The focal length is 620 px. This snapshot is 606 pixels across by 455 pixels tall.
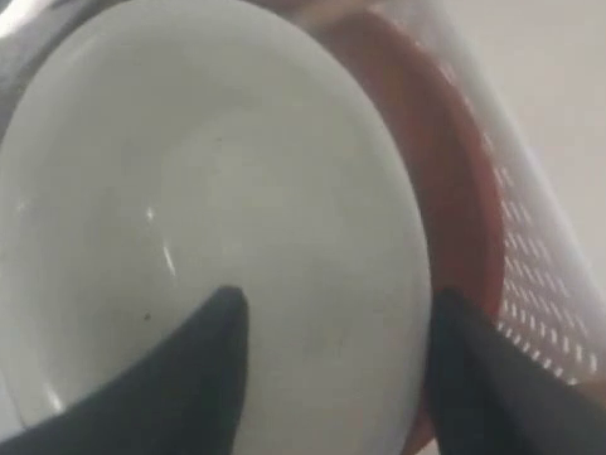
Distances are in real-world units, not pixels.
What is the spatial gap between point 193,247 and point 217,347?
0.038 m

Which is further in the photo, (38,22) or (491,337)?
(38,22)

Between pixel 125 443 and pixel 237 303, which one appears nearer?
pixel 125 443

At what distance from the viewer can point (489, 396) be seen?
3.28 inches

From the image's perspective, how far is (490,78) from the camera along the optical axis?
22.5 cm

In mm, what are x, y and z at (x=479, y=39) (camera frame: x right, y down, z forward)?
(66, -70, 224)

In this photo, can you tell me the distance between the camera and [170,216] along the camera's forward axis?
13.1 cm

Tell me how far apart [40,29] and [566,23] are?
6.97 inches

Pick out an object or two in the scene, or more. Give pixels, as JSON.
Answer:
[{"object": "brown saucer", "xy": [451, 155]}]

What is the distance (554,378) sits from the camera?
8.5 centimetres

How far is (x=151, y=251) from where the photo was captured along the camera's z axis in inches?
5.18

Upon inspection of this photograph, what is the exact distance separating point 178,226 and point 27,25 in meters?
0.080

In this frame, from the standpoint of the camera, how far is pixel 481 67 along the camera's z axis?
0.738 feet

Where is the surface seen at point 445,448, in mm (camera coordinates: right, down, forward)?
(24, 37, 107)

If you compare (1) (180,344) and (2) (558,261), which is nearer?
(1) (180,344)

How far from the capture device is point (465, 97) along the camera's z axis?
227mm

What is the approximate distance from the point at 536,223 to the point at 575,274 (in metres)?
0.023

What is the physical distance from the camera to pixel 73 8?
164 millimetres
